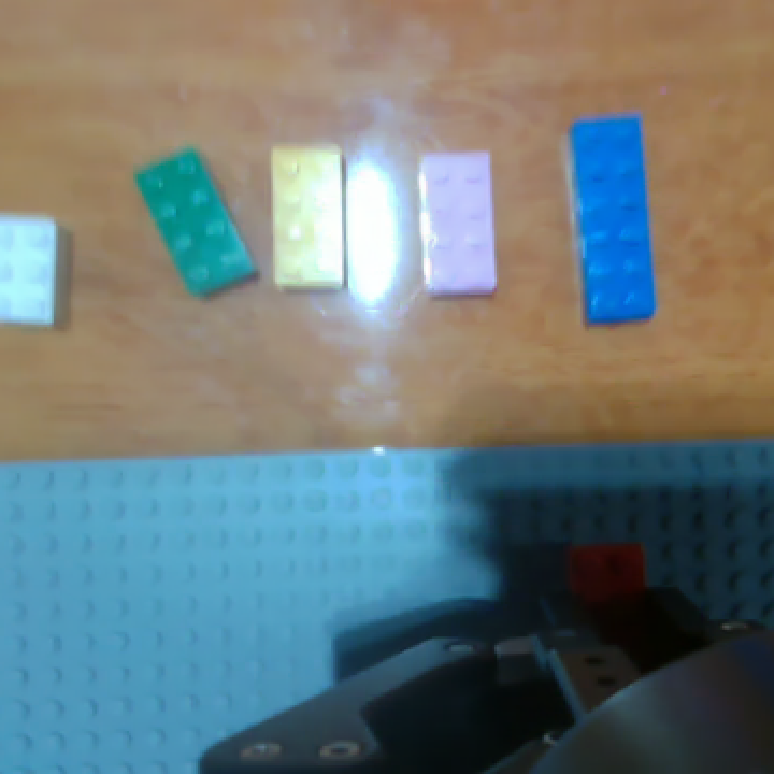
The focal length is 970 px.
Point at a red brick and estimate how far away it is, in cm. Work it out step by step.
Pixel: (609, 568)
Edges: (568, 576), (643, 572)
Apparent size = sqrt((643 - 568)^2 + (576 - 572)^2) = 75 px
Real size ≈ 1.5 cm
Depth = focal length * real size / apparent size = 970 * 1.5 / 75 = 19.4 cm
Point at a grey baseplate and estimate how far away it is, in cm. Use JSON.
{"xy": [69, 583], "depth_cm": 23.3}
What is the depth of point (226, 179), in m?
0.236
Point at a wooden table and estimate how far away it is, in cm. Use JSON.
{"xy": [392, 407], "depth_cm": 23.8}
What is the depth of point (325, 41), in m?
0.237
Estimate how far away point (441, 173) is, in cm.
22.7
